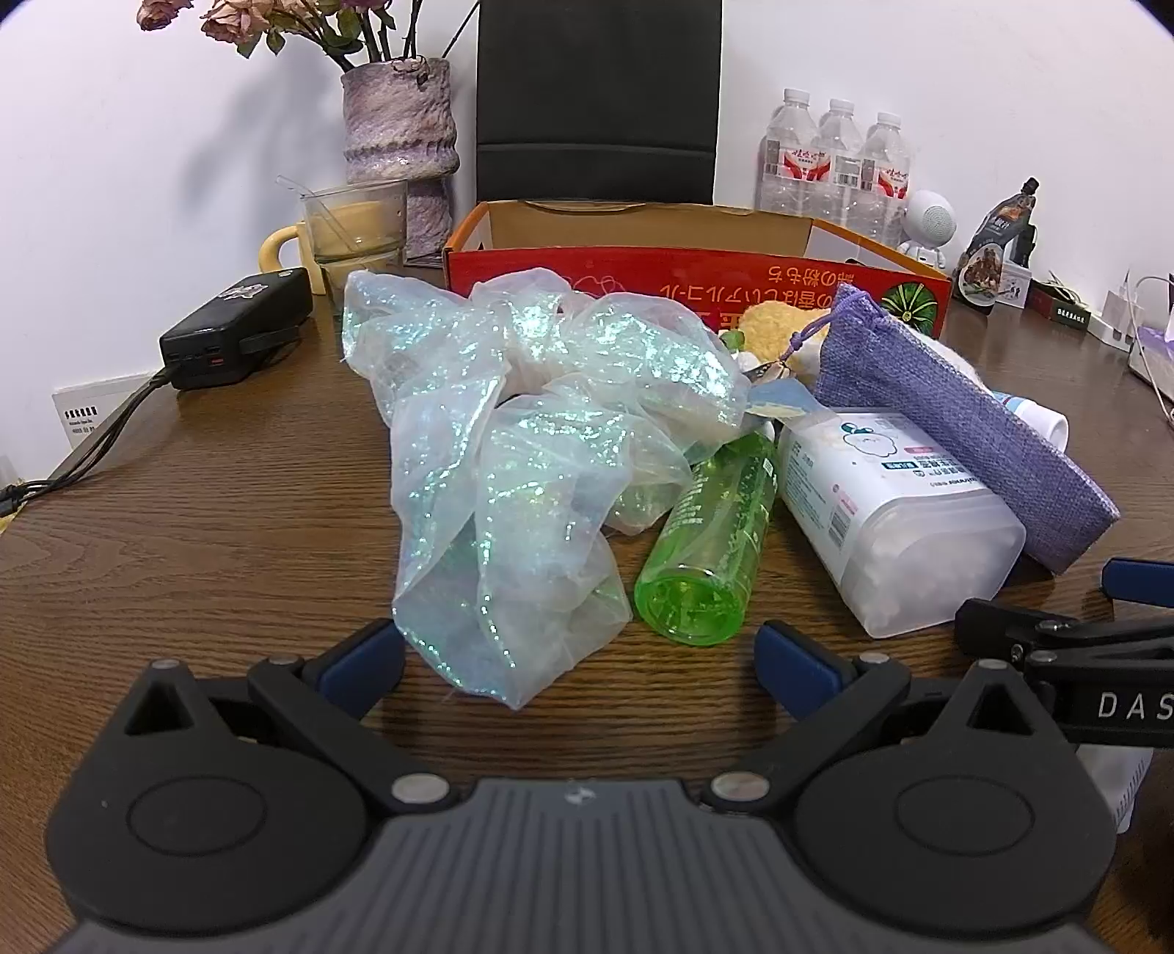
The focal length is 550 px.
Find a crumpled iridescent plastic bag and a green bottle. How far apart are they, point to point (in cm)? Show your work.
Crumpled iridescent plastic bag: pixel (529, 456), depth ≈ 13.4 cm
Green bottle: pixel (708, 543), depth ≈ 15.0 cm
Gap in the image plane ≈ 5.3 cm
Depth gap = 15.0 − 13.4 = 1.6 cm
Straight-line distance = √(gap in the image plane² + depth gap²) = √(5.3² + 1.6²) = 5.5 cm
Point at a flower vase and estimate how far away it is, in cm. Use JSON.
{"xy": [400, 132], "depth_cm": 46.1}
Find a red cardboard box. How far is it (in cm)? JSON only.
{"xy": [660, 275], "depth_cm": 28.3}
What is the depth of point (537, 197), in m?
0.52
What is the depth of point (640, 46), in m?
0.42
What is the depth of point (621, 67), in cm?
43.5
